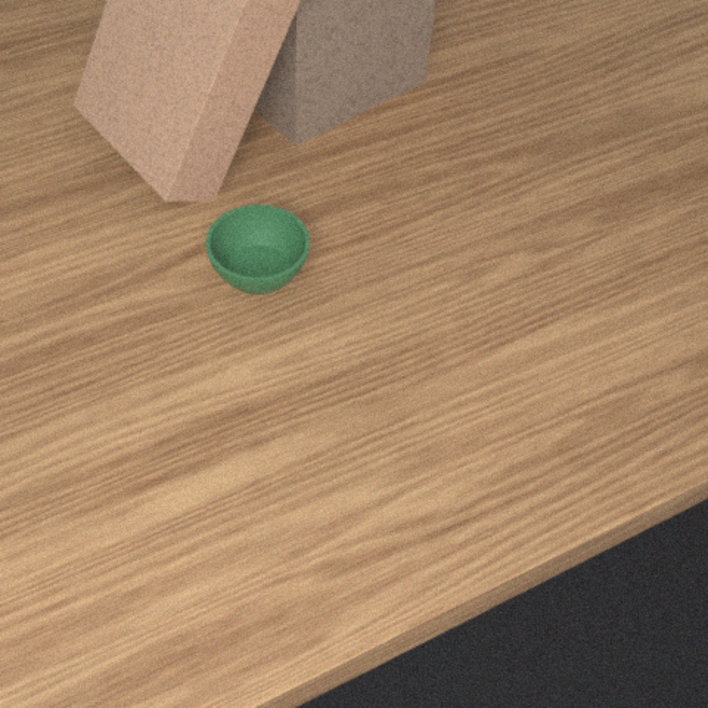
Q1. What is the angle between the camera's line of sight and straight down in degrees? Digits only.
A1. 38

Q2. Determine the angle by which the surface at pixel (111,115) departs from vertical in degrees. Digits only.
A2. 30

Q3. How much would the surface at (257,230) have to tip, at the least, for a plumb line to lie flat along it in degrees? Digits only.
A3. 27

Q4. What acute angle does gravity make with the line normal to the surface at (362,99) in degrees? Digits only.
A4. 90

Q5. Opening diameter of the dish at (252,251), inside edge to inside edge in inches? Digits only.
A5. 2.0

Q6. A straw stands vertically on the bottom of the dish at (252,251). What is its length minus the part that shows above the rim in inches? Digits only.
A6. 0.8

